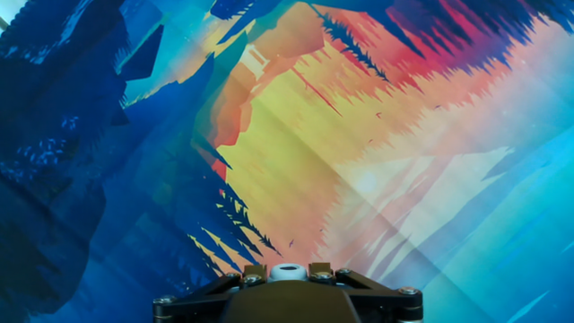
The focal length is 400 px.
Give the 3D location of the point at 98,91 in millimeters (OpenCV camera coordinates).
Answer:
(-225, -89, 475)

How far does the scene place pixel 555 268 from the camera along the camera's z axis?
0.48 m

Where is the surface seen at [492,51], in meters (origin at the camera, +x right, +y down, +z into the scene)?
(0.233, -0.133, 0.469)

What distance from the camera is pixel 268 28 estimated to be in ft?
1.53

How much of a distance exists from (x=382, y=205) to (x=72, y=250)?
1.218 feet

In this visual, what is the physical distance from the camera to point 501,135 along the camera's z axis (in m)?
0.47

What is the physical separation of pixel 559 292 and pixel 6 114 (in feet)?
2.25

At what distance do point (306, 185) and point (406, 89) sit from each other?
0.16 meters

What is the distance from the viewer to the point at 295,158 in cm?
47.7

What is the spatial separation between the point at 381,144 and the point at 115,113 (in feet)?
1.03

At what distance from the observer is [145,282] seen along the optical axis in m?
0.48

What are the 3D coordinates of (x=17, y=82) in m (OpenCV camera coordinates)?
(-0.320, -0.100, 0.474)

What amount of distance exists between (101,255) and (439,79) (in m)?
0.45

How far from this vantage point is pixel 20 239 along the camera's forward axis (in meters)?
0.48

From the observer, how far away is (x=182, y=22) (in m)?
0.47

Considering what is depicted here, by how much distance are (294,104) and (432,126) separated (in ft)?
0.54

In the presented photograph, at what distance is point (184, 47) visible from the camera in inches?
18.52

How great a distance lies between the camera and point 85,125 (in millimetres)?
477
